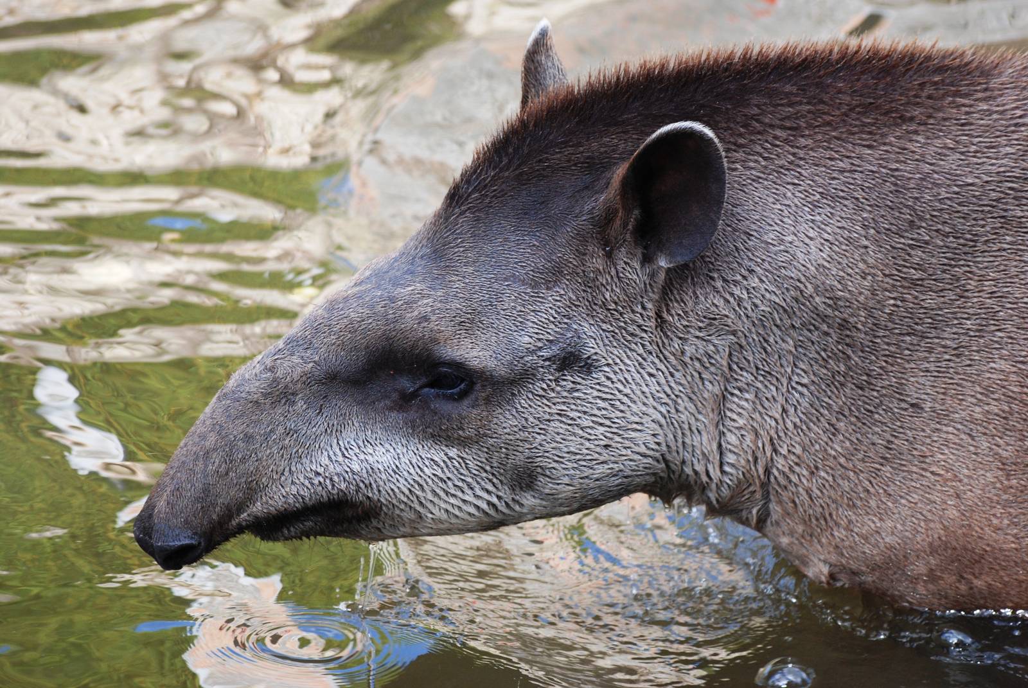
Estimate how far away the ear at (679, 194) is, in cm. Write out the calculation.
Opposite edges: (674, 122), (674, 266)
Real size ≈ 10.4 cm
Size in the image = 266 - 122 = 144 px
Focal length ≈ 6460 px
Distance from the camera = focal length × real size / size in the image = 6460 × 10.4 / 144 = 466.6 cm
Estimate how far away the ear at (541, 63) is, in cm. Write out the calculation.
Opposite edges: (544, 19), (541, 97)
Real size ≈ 5.8 cm
Size in the image = √((544 - 541)² + (97 - 19)²) = 78 px
Distance from the camera = focal length × real size / size in the image = 6460 × 5.8 / 78 = 480.4 cm
